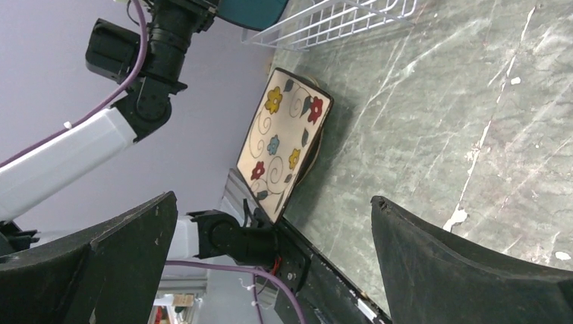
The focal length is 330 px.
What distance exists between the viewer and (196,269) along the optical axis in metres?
0.822

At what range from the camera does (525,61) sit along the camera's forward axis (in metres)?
0.273

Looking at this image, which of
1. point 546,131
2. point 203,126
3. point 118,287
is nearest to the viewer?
point 118,287

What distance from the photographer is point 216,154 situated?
0.784m

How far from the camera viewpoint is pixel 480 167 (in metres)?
0.291

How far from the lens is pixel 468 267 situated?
0.231ft

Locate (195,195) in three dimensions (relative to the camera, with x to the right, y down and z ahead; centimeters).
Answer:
(-21.9, 8.0, 78.9)

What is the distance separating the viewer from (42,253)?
0.260 ft

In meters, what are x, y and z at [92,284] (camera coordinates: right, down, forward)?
(-0.050, 0.032, 0.084)

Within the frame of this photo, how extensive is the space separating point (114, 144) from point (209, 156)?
0.350 metres

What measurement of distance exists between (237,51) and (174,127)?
220 millimetres

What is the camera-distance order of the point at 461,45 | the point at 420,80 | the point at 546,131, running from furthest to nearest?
the point at 420,80
the point at 461,45
the point at 546,131

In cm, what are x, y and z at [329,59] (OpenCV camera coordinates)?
(6.8, -16.4, 52.7)

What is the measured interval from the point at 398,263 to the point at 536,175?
0.691ft

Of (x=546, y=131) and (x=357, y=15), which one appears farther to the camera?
(x=357, y=15)

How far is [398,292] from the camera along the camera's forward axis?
0.112 m

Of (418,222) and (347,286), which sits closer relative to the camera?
(418,222)

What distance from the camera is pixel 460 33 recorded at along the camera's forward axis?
330 mm

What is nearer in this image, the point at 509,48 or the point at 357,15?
the point at 509,48

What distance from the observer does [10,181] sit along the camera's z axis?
380 millimetres

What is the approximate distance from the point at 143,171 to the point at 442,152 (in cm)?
61.7

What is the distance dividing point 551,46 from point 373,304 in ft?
0.971

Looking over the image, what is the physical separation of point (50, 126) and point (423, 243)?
729 millimetres
